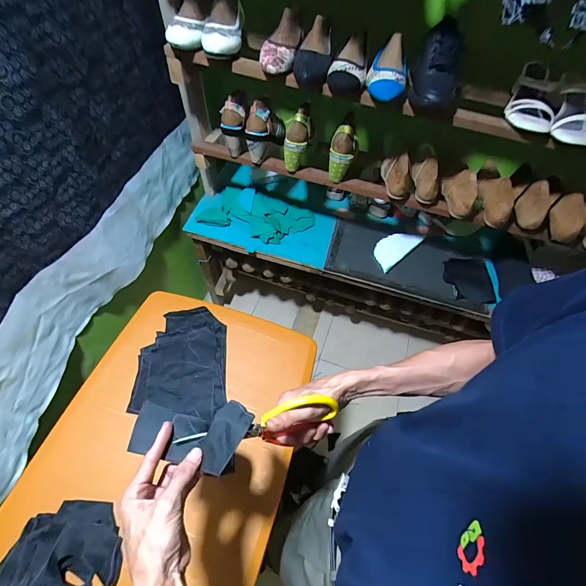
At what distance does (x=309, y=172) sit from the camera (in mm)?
926

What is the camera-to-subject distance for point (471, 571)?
18.3cm

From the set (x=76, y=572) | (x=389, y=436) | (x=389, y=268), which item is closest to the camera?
(x=389, y=436)

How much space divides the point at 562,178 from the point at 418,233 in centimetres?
44.7

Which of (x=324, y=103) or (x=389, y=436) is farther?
(x=324, y=103)

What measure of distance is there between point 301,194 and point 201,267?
1.720ft

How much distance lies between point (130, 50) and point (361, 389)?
35.31 inches

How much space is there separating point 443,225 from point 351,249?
39.2 cm

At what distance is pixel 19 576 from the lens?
1.697ft

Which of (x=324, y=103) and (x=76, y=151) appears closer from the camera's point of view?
(x=76, y=151)

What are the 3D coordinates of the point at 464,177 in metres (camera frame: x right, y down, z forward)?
(0.486, -0.326, 0.878)

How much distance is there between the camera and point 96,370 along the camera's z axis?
73.6cm

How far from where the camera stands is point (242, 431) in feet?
1.319

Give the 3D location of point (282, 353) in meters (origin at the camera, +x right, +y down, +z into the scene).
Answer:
(-0.026, 0.152, 0.779)

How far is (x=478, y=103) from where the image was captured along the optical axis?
2.437ft

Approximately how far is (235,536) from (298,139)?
2.976 ft

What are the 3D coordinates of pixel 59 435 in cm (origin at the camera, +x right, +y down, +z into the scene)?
(-49.4, 30.2, 65.8)

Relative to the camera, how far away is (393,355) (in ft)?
5.196

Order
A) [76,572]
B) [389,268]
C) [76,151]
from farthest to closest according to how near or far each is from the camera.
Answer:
[389,268]
[76,151]
[76,572]

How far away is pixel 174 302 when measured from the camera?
2.711 ft

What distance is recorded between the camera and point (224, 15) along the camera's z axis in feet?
2.241

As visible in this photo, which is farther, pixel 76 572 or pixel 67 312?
pixel 67 312

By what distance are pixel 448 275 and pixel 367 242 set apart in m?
0.300
